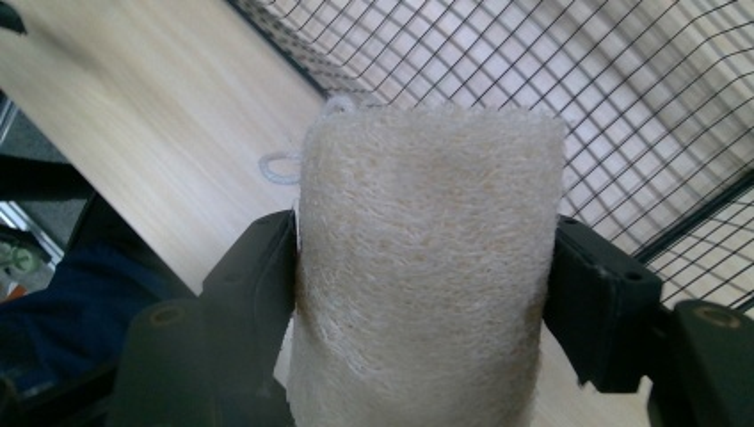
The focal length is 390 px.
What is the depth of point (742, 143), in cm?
20.6
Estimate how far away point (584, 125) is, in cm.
22.3
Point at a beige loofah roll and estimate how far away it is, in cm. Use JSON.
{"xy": [431, 182], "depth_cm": 7.2}
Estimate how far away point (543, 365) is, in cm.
25.3
